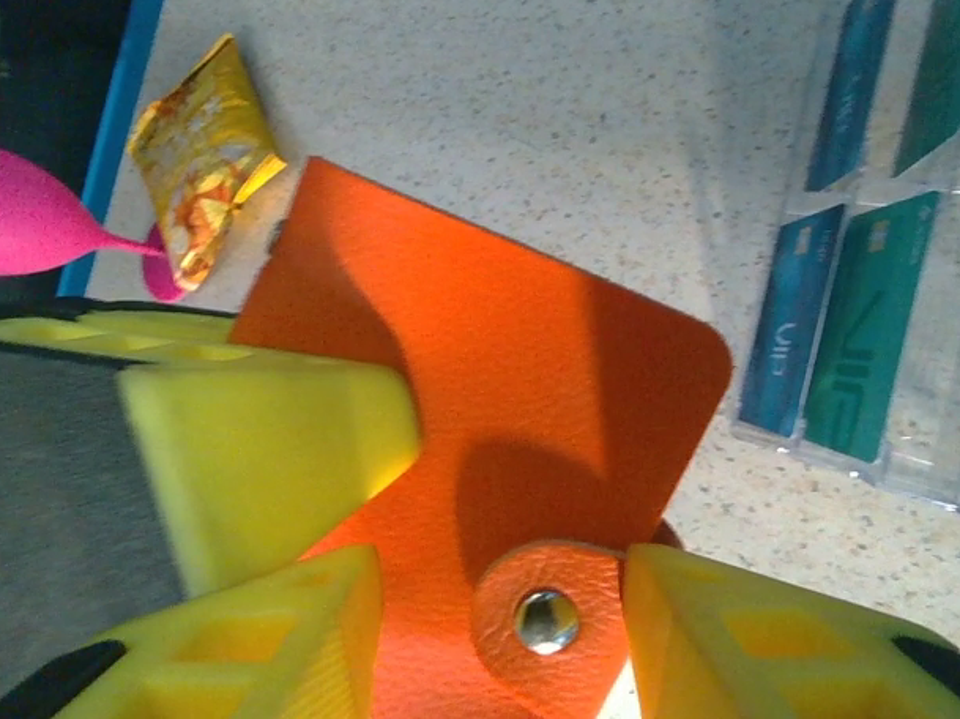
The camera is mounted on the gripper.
Put a dot at the midpoint of the green card at (885, 246) and the snack packet at (200, 144): is the green card at (885, 246) to the dot's right or left? right
Would denying that the green card at (885, 246) is to the left of the snack packet at (200, 144) be a mistake? no
